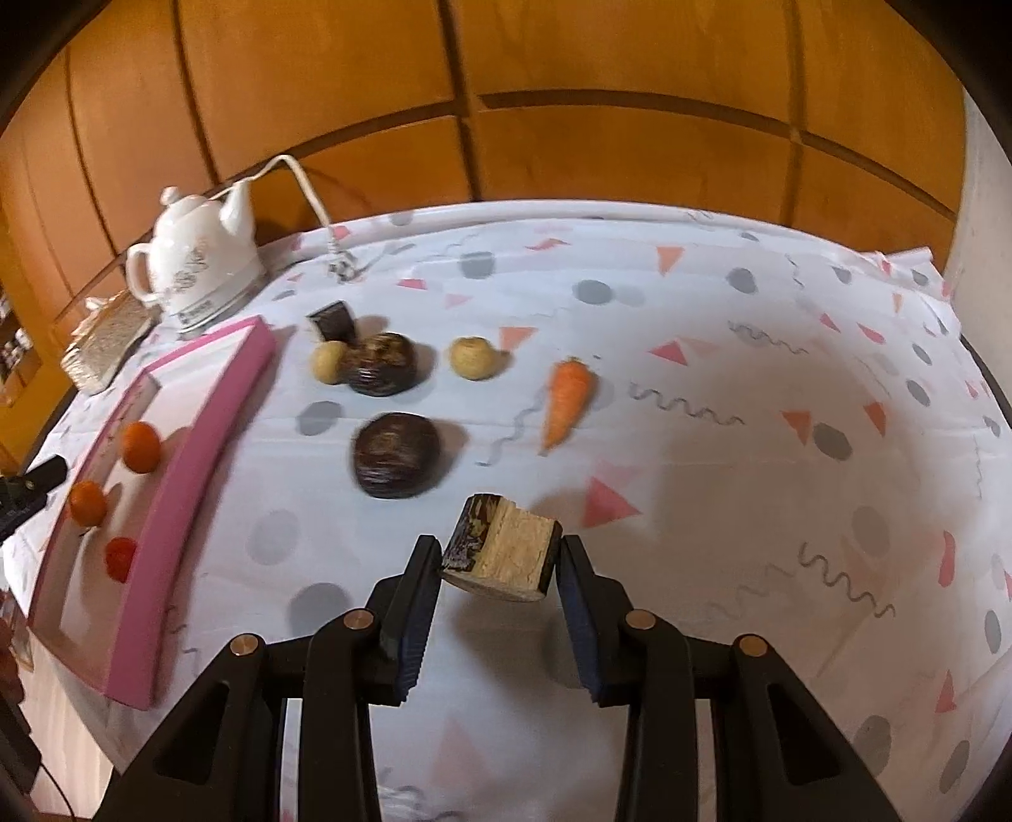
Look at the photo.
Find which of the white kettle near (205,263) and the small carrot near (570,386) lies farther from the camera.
the white kettle
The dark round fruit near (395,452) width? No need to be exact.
40 mm
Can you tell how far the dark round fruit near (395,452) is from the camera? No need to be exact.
167 mm
